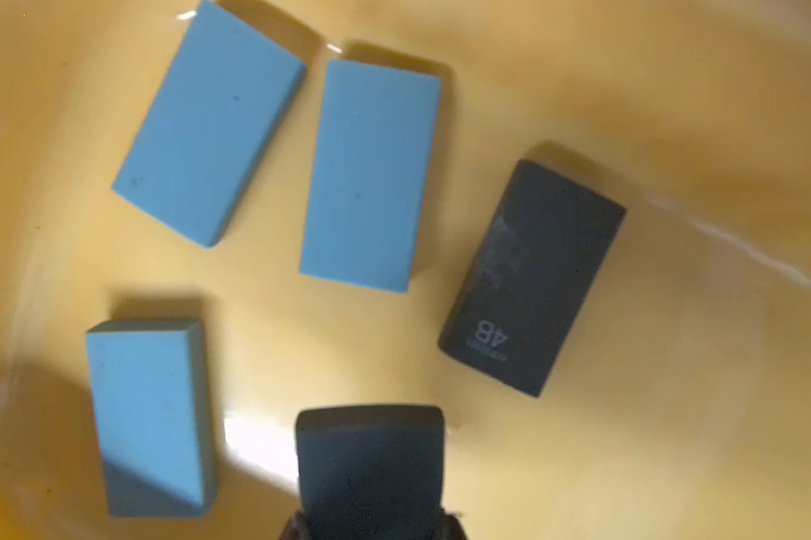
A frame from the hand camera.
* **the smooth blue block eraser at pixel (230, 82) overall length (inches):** 1.7
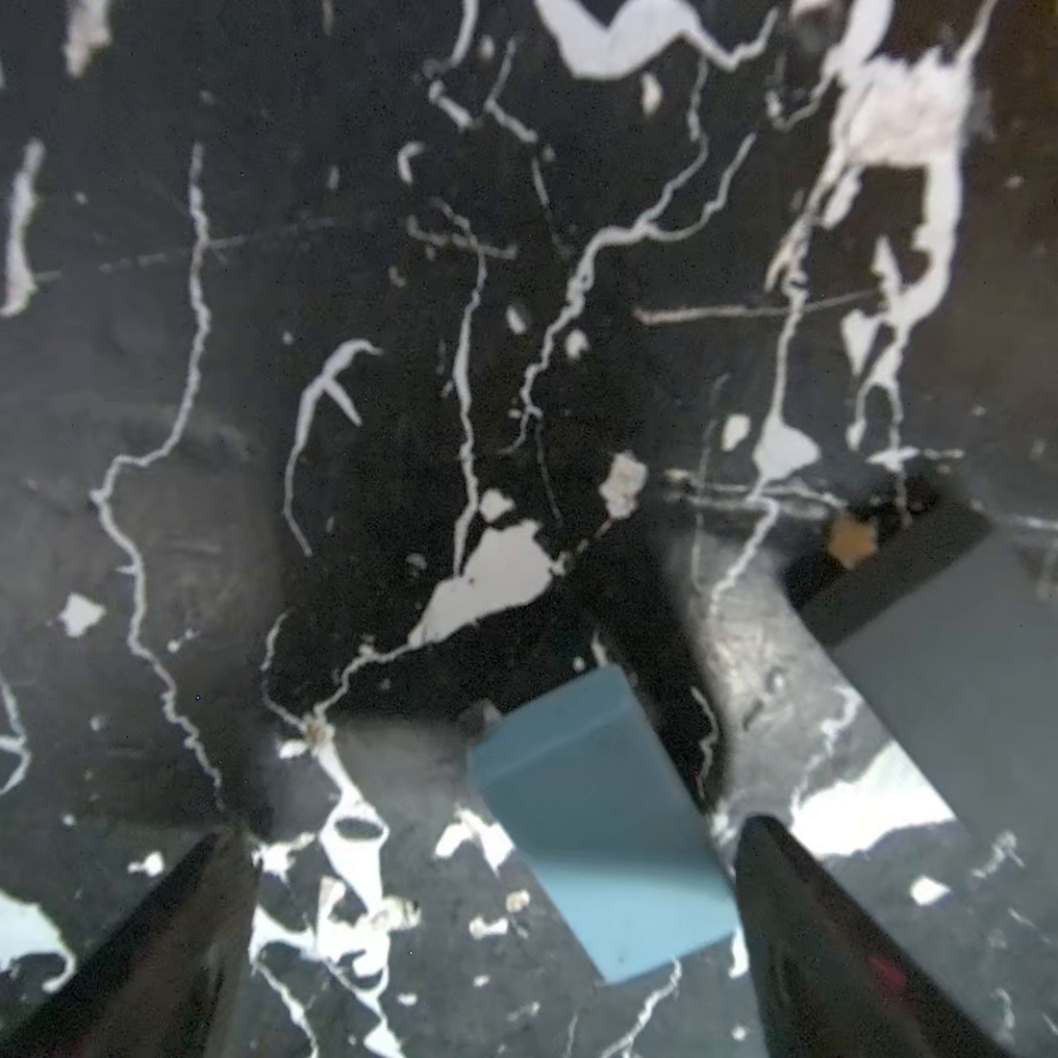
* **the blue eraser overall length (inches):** 1.8
